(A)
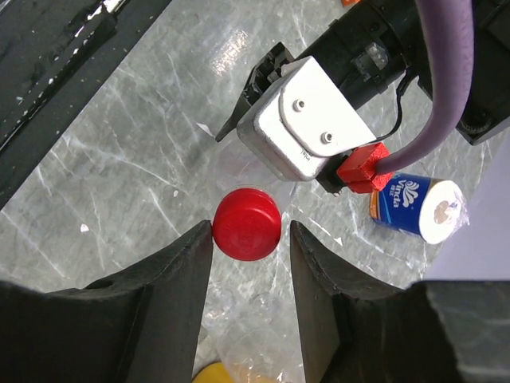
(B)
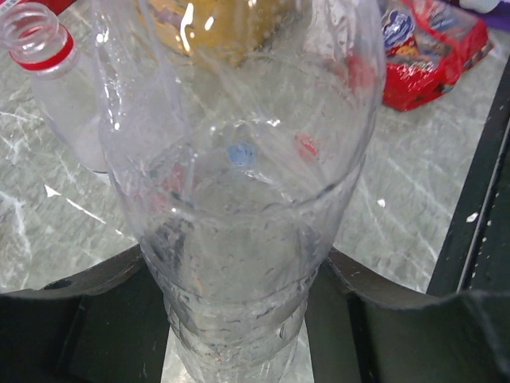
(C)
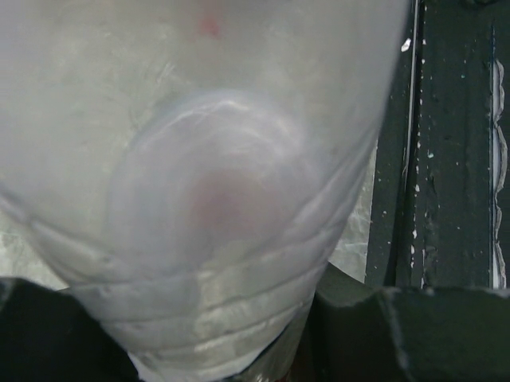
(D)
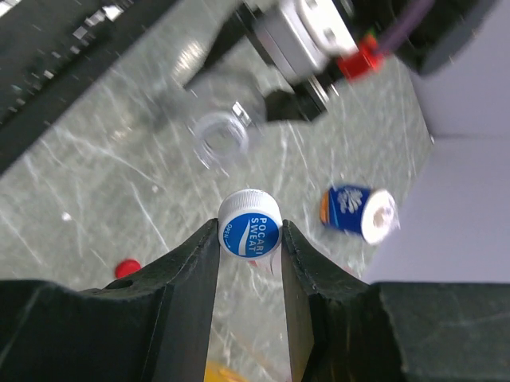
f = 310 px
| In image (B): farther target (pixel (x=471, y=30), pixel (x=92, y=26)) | pixel (x=92, y=26) |
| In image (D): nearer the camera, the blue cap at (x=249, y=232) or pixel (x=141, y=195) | the blue cap at (x=249, y=232) |
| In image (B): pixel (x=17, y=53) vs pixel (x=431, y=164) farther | pixel (x=431, y=164) |
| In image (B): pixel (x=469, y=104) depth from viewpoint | 39.2 centimetres |
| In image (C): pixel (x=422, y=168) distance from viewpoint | 26.2 centimetres |
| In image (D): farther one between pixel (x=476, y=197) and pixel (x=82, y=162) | pixel (x=476, y=197) |
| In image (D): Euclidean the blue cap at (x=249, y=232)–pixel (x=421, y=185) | 85.6 centimetres |
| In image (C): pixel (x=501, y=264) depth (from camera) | 24.0 centimetres |
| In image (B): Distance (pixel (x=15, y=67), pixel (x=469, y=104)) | 63.5 centimetres |
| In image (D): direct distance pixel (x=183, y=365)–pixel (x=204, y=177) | 38.5 centimetres |
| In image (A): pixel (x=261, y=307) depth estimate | 48.4 centimetres |
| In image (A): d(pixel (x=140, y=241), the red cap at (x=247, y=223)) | 27.5 centimetres |
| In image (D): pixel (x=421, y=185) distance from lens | 86.5 centimetres |
